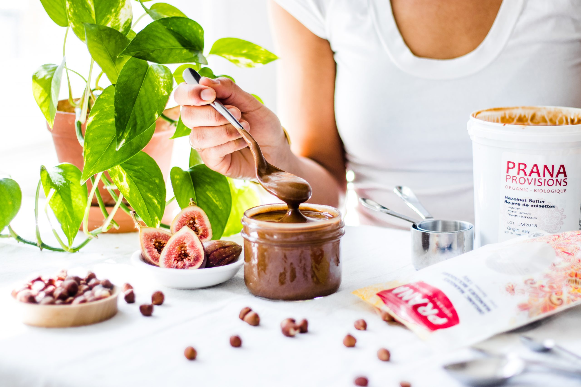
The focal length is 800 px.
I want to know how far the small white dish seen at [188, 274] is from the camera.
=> Depth: 75.2 centimetres.
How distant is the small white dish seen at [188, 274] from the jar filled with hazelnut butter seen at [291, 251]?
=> Somewhere around 10.7 centimetres.
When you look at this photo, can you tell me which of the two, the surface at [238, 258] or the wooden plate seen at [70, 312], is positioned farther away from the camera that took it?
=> The surface at [238, 258] is farther.
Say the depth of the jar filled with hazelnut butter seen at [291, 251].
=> 71.4 centimetres, roughly.
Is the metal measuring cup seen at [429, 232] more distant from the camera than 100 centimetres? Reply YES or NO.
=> NO
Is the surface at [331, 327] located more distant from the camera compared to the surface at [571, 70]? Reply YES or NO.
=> NO
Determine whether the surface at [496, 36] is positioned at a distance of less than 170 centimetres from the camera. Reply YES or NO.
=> YES
